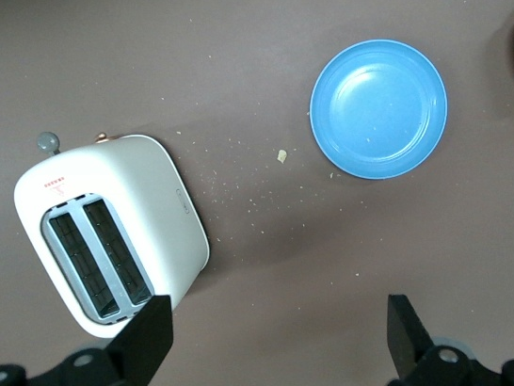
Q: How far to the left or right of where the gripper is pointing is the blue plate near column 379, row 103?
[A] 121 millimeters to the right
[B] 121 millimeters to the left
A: [A]
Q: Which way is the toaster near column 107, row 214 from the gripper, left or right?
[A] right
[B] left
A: [B]
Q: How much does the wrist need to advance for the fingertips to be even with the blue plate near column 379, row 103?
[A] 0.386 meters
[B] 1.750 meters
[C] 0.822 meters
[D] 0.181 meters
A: [A]
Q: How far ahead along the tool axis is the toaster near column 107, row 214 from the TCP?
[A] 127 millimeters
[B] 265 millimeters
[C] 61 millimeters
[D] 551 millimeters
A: [B]
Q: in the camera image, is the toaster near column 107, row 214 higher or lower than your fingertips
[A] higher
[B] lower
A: [A]
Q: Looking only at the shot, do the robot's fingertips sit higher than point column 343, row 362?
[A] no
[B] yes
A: [B]
